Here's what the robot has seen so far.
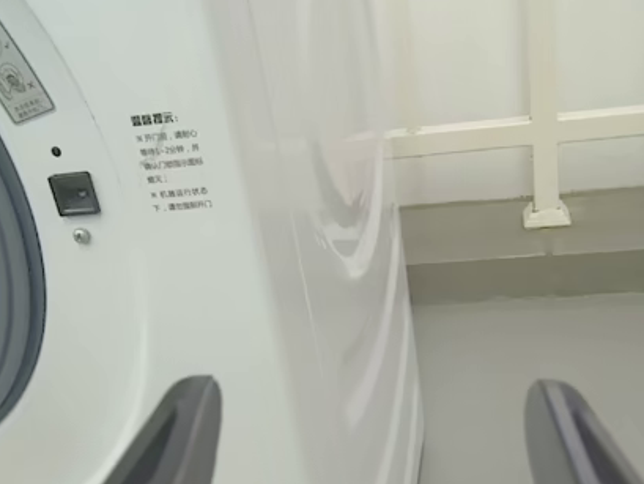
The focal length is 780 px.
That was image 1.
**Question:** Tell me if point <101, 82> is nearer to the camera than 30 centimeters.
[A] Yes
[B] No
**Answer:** B

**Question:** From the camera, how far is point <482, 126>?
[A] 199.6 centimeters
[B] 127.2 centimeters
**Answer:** B

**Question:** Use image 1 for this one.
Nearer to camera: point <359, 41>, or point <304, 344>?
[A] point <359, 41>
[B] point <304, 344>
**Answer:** B

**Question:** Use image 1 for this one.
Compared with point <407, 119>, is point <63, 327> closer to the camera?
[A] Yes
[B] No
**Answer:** A

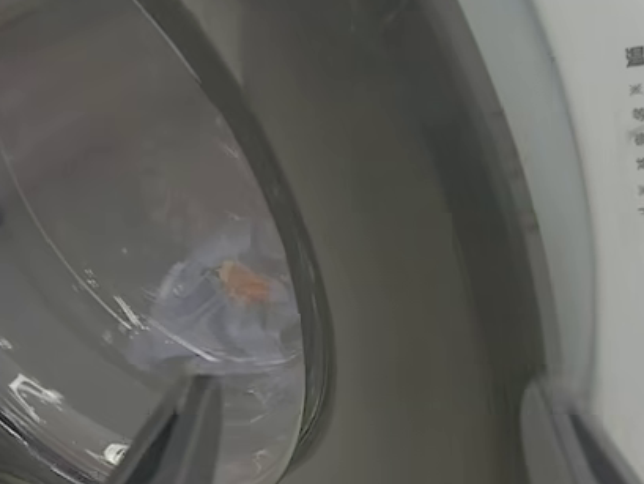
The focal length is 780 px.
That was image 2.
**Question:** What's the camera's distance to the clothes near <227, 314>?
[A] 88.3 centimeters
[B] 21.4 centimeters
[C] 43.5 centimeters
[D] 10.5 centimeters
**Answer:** C

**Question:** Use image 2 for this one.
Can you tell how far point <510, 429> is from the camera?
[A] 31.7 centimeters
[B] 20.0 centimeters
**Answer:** B

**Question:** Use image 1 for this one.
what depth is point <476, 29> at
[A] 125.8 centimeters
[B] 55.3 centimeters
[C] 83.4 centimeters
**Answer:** A

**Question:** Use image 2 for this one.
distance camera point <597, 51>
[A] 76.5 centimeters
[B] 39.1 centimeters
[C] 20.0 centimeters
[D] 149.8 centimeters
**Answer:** C

